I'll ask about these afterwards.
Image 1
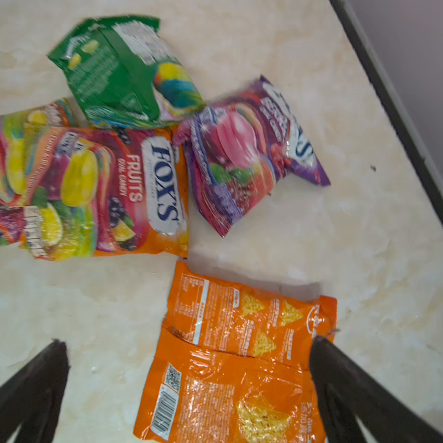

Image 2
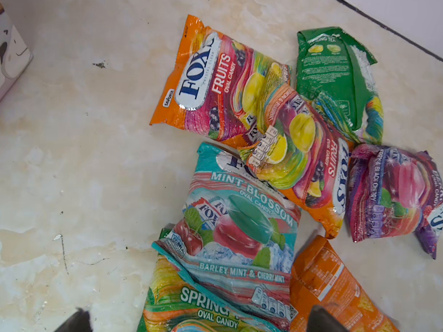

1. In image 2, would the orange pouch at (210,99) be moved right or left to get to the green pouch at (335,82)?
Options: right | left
right
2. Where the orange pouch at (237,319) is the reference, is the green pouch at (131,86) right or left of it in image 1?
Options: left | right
left
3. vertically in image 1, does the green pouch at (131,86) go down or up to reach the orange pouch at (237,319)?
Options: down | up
down
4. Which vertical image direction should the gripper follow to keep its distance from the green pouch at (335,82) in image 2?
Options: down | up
down
